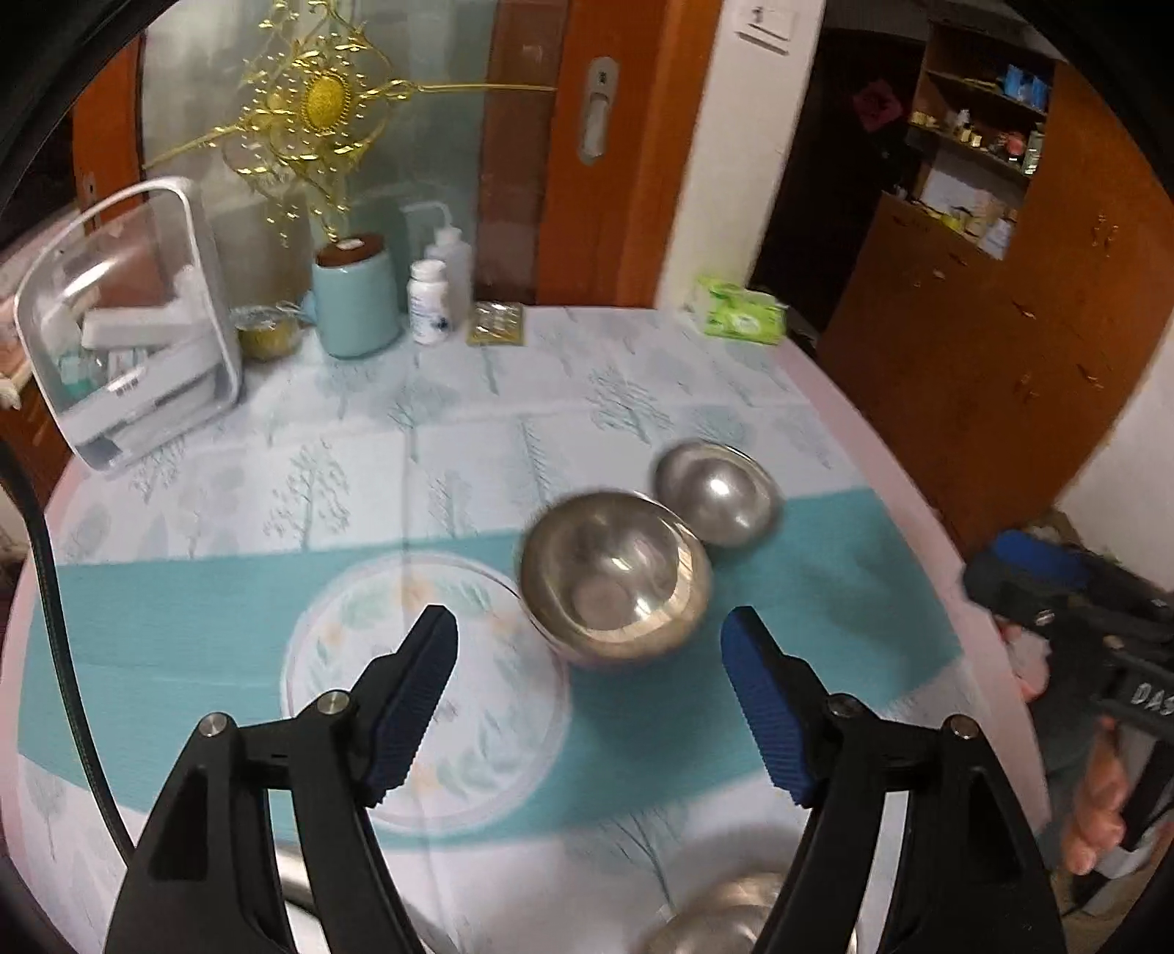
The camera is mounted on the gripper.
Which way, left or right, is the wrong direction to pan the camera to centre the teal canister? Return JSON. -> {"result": "right"}
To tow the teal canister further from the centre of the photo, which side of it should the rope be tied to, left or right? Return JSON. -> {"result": "left"}
